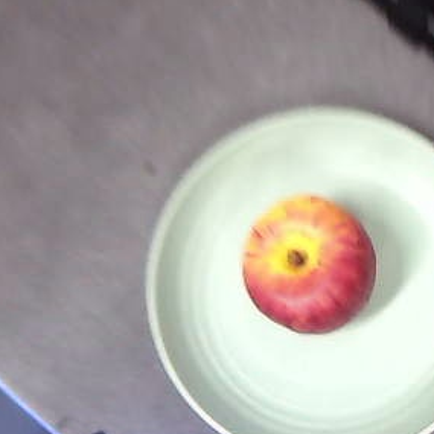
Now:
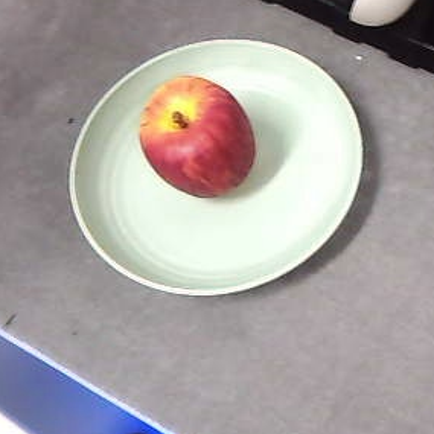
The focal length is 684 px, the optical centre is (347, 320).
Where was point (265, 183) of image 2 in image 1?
[378, 310]
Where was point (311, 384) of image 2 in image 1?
out of view
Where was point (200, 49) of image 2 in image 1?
[326, 120]
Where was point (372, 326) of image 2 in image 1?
out of view
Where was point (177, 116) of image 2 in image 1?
[293, 256]
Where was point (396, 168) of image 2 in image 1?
out of view
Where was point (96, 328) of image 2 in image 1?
out of view
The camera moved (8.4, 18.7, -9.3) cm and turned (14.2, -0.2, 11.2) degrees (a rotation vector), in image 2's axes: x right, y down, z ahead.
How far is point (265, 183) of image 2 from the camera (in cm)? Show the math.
Same point in image 1: (378, 310)
Lens distortion: small
Corrected for the turn = (378, 310) rotated by (-14.2, 0.2, -11.2) degrees = (396, 475)
Disparity in y = 475 - 183 = 292 px
Pixels from centre = 475 - 320 = 155 px
Depth = (focal length × move down - pixels from centre × move ahead) / disparity = (684 × 18.7 - 155 × (-9.3)) / 292 = (12790.8 - (-1441.5)) / 292 = 14232.3 / 292 = 48.7 cm
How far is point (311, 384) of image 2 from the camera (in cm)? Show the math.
Same point in image 1: out of view, so can't triangulate
Depth by eye ≈ 43.6 cm
